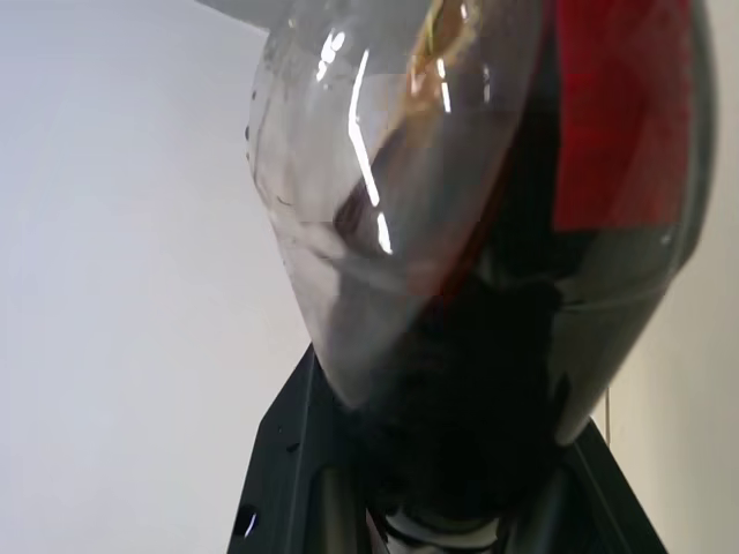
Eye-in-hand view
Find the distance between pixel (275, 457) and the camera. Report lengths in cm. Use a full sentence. Pixel (275, 457) appears at a camera distance of 6.3cm.
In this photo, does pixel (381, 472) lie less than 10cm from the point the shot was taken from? Yep
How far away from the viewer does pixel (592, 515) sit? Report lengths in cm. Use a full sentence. From where the picture was taken, pixel (592, 515) is about 6.1cm away.
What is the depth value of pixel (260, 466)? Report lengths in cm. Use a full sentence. Along the camera's viewing axis, pixel (260, 466) is 6.2cm out.
